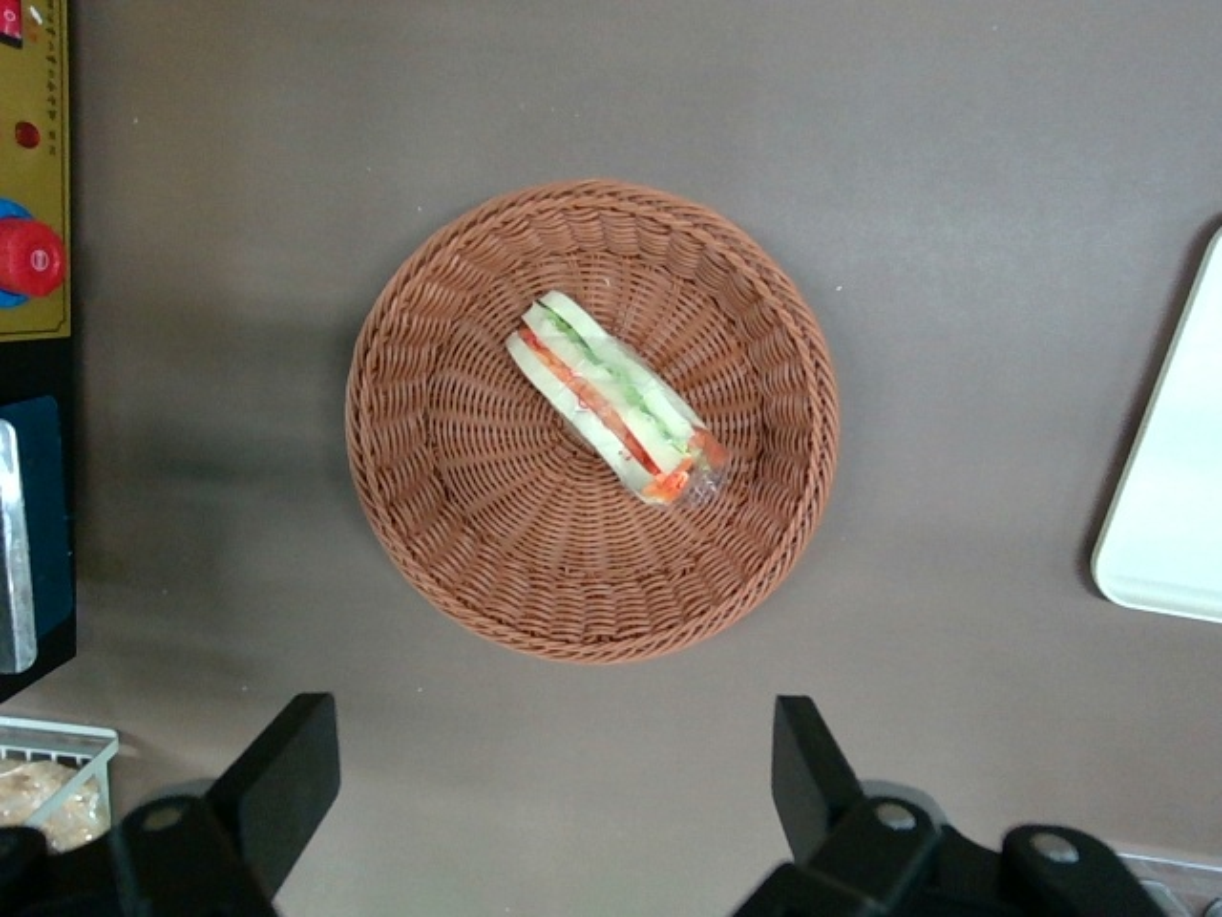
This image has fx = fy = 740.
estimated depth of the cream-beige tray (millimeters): 482
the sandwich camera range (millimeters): 390
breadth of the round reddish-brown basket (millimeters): 292
